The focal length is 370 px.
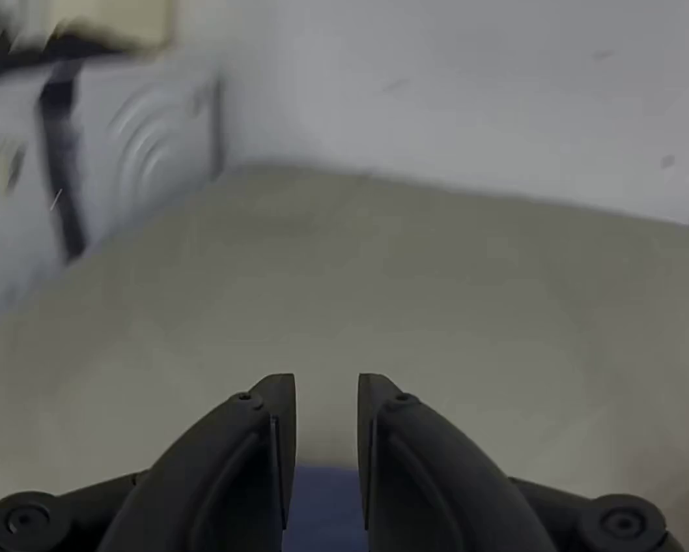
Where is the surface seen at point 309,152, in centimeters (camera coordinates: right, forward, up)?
(-12.1, 120.9, 41.9)

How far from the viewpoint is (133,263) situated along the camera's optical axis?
24.54 inches

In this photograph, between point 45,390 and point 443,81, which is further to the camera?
point 443,81

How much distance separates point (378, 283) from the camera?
0.64 meters

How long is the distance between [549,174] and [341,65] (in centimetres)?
75.5

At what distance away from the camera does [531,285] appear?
65.0cm

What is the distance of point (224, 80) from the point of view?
1150mm

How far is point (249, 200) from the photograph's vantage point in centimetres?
96.1

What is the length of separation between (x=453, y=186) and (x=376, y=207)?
335mm

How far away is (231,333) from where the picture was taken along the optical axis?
503 millimetres

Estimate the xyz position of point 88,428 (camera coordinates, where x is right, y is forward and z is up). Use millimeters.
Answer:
(-282, 333, -184)

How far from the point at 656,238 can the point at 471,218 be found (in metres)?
0.65

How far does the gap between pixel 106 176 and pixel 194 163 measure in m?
0.39

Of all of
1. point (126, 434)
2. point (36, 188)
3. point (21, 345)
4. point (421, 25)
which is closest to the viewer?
point (126, 434)

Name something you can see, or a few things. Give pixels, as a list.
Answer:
- blue shirt [327,547]

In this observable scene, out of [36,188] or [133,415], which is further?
[36,188]

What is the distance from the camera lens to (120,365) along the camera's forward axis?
1.373 ft

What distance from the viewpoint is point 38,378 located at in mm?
370
